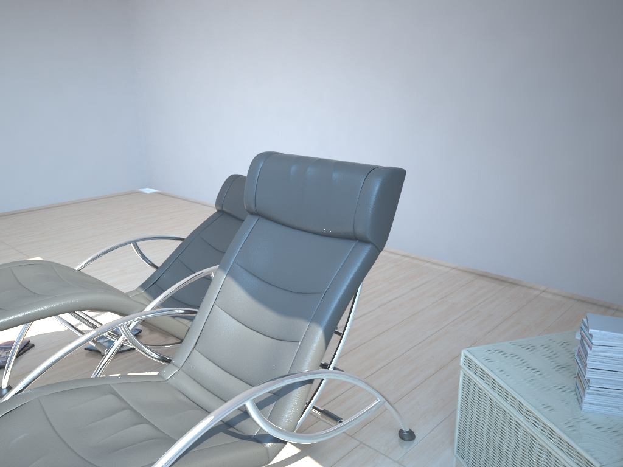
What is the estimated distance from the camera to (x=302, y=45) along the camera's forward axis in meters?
5.19

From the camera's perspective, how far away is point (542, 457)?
178 centimetres

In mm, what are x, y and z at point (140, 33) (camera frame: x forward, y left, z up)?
(7047, 2237, 2619)

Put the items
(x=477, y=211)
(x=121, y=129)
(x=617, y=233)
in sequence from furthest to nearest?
(x=121, y=129) → (x=477, y=211) → (x=617, y=233)

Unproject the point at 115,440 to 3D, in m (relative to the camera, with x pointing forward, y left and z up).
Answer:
(1.68, 0.61, -0.64)

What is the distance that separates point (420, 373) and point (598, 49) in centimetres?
238

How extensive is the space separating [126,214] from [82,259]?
1.66 meters

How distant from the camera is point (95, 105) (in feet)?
22.9

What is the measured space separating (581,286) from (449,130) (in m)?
1.53

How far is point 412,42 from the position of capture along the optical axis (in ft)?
14.4

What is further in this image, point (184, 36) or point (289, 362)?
point (184, 36)

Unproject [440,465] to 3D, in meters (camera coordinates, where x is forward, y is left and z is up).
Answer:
(2.28, -0.55, -0.98)

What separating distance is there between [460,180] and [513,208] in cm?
48

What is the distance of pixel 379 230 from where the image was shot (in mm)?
2007

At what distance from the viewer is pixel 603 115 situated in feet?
11.6

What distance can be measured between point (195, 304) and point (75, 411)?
1188 mm

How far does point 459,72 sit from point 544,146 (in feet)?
2.87

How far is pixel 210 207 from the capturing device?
6.77 m

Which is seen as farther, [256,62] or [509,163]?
[256,62]

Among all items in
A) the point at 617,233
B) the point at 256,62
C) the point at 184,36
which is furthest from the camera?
the point at 184,36

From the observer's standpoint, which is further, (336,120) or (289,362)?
(336,120)

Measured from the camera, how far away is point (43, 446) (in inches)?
64.2

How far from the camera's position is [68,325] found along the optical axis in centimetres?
262
